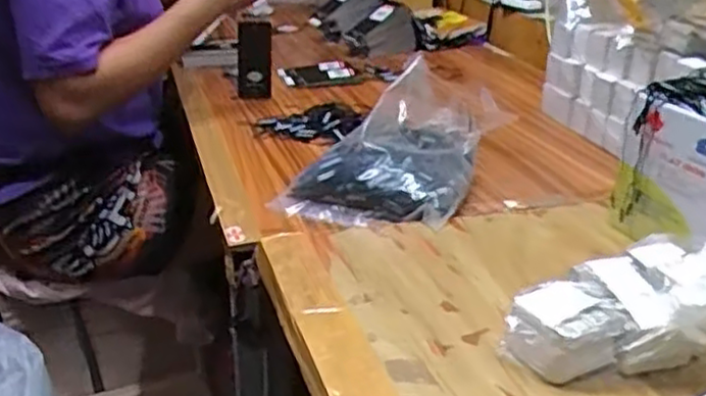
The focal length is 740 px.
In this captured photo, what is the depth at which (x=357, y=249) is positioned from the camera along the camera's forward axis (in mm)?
656

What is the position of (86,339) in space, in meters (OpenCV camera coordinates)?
(-0.411, 0.218, 1.142)

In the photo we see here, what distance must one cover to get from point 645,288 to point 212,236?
2.122 ft

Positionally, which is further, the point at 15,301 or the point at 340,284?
the point at 15,301

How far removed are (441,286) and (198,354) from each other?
67.7cm

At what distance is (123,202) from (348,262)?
0.504 metres

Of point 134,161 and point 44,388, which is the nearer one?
point 44,388

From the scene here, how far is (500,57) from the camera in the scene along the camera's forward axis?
148.1cm

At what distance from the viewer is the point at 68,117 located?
2.971ft

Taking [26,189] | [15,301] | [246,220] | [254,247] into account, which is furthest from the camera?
[15,301]

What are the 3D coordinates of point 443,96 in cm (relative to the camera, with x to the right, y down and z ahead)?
(11.0, -12.4, 90.6)

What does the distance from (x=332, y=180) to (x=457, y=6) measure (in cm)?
103.0

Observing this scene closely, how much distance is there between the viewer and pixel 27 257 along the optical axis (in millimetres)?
1015

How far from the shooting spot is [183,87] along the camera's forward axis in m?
1.097

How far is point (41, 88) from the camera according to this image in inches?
34.55

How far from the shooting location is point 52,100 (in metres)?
0.886

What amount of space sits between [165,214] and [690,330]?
29.32 inches

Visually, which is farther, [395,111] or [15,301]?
[15,301]

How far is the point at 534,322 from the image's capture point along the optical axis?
1.651 feet

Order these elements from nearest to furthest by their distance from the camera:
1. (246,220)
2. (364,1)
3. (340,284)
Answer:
(340,284)
(246,220)
(364,1)

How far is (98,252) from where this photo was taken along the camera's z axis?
3.388 feet

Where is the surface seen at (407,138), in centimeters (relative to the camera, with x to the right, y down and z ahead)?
(5.9, -6.5, 80.6)

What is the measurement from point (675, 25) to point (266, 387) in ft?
1.860
